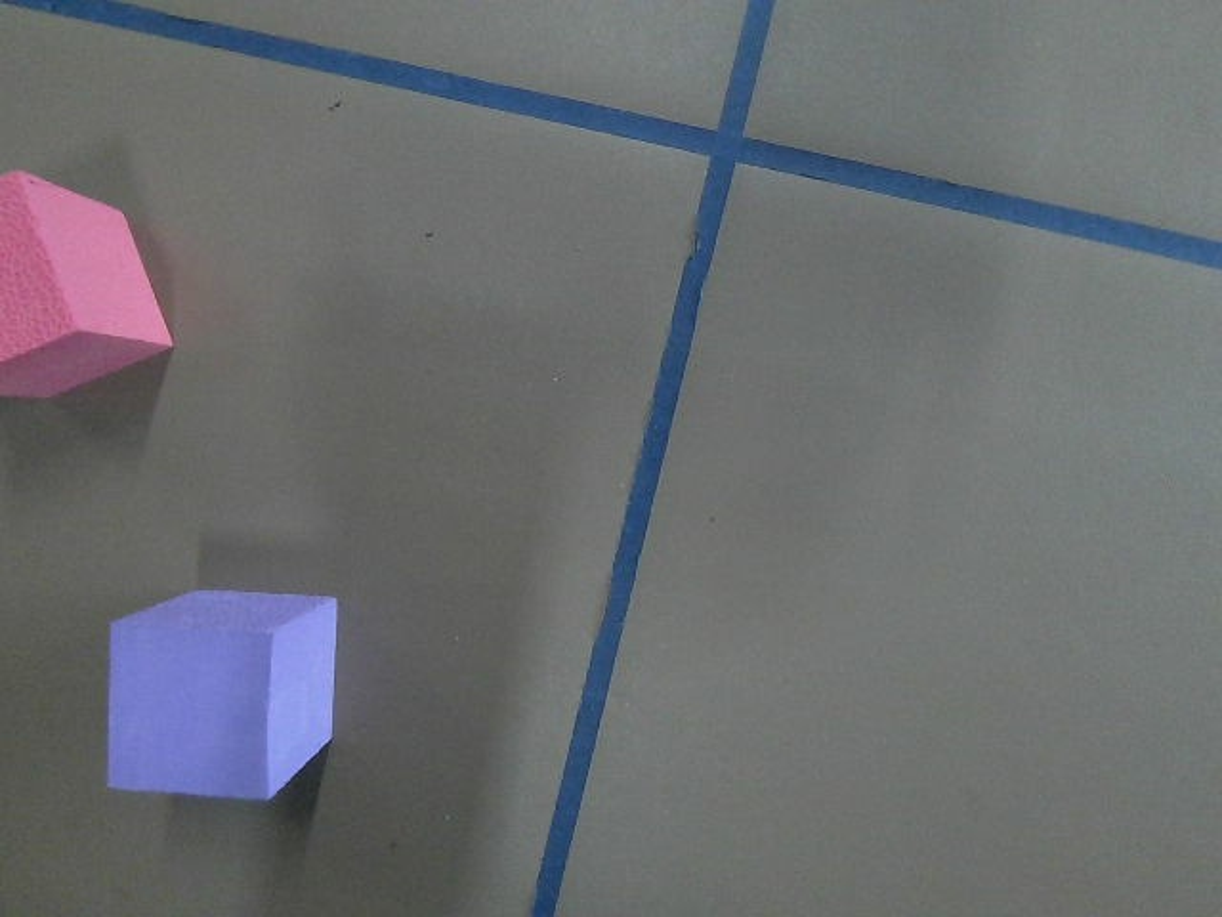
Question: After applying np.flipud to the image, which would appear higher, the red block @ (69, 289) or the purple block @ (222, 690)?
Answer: the purple block

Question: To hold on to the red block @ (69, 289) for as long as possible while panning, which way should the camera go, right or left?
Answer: left

